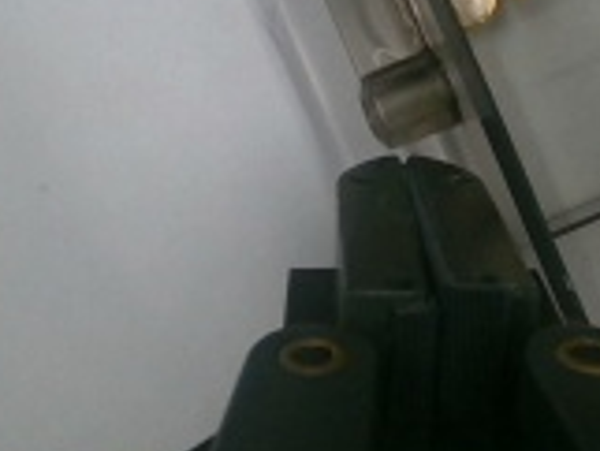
Compute the depth of the point at [568, 173] in camera coordinates. 12.1 cm
Depth order question: does the point at [396, 396] come after the point at [80, 411] going away from the camera? no
nearer the camera? the point at [76, 329] or the point at [430, 121] the point at [430, 121]
The point at [259, 87] is how far from the camera? 12.3 cm
what is distance of the point at [329, 95] to the camera 12.3 cm
distance from the point at [396, 396] to the point at [80, 411]? 6.8 cm
